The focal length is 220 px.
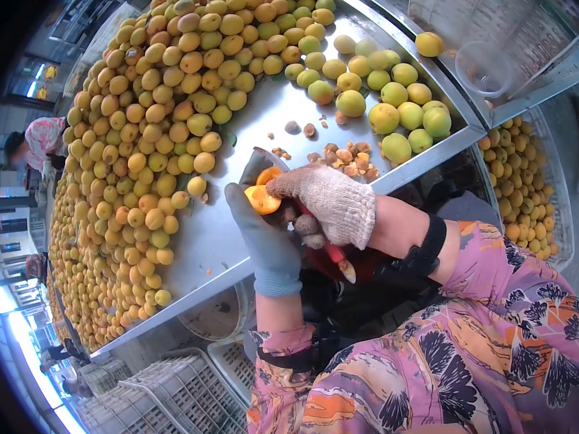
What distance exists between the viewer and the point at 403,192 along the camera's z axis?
1.944 ft

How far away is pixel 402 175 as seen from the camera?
10.40 inches

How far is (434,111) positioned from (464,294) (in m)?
0.24

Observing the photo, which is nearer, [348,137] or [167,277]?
[348,137]

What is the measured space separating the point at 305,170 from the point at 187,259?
363 millimetres

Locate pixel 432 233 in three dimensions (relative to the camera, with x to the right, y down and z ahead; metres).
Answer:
(0.140, 0.015, 0.187)

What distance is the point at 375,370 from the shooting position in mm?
194

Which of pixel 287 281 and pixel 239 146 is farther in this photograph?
pixel 239 146

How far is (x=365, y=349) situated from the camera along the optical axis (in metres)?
0.24

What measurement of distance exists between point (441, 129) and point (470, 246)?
6.90 inches

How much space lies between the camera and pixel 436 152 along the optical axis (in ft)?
0.82

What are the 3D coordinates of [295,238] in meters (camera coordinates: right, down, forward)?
(0.007, 0.027, 0.282)

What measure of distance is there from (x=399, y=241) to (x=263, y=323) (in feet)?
0.63

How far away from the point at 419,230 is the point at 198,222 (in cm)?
39.7

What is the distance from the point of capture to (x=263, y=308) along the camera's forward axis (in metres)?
0.26

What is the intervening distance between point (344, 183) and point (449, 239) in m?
0.12

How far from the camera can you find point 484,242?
165 millimetres

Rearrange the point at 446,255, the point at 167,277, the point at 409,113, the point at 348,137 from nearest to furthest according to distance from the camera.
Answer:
the point at 446,255 → the point at 409,113 → the point at 348,137 → the point at 167,277

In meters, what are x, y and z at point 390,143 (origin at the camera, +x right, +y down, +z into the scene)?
(0.144, -0.110, 0.288)

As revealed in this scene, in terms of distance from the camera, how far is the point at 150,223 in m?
0.40

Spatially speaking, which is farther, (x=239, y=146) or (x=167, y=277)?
(x=167, y=277)

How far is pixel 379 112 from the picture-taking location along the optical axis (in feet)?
0.91

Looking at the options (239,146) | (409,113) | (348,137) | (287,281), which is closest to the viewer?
(287,281)
